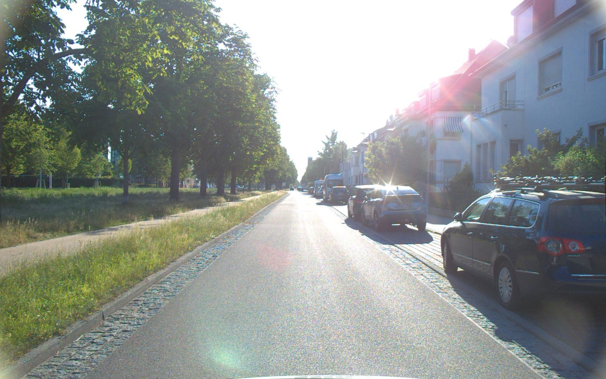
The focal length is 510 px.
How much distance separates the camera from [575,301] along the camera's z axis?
584cm

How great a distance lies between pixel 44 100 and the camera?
47.2 ft

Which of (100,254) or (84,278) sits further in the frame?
(100,254)

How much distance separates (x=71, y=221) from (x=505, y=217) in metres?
12.1

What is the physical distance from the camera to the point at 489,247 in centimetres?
721

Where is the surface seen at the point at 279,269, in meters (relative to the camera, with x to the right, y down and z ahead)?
(-0.52, 1.46, 9.42)

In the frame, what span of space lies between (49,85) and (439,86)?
31.3 m

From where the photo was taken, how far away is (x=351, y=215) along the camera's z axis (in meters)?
26.5

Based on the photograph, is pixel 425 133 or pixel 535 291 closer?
pixel 535 291

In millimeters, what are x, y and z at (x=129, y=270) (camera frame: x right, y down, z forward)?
(-2889, 1296, 8239)

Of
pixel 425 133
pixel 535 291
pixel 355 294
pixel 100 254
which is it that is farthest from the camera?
pixel 425 133

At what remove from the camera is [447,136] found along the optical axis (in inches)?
1488

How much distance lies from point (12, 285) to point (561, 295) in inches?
258

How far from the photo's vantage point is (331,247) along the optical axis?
12772 millimetres

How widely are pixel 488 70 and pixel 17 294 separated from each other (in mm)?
25762

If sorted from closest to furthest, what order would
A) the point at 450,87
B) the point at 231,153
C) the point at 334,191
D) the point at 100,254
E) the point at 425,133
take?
1. the point at 100,254
2. the point at 450,87
3. the point at 425,133
4. the point at 334,191
5. the point at 231,153

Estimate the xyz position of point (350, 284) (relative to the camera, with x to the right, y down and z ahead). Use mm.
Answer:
(680, 1481, 8096)

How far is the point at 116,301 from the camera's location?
661cm

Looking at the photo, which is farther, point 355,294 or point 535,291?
point 355,294

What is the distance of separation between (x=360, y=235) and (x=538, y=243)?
10.5 m

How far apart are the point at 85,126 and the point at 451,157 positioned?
25.4 meters

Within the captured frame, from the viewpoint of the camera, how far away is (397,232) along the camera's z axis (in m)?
17.4

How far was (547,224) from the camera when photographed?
19.7 ft
